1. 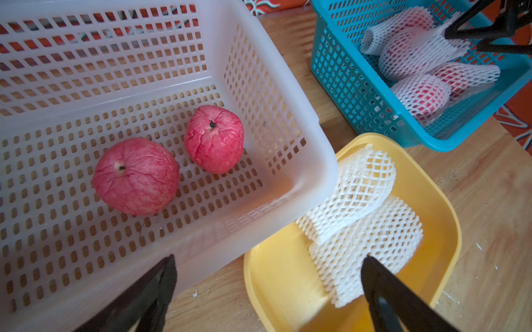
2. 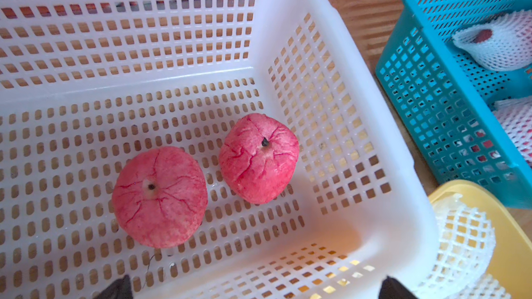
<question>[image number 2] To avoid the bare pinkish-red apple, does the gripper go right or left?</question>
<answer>Right.</answer>
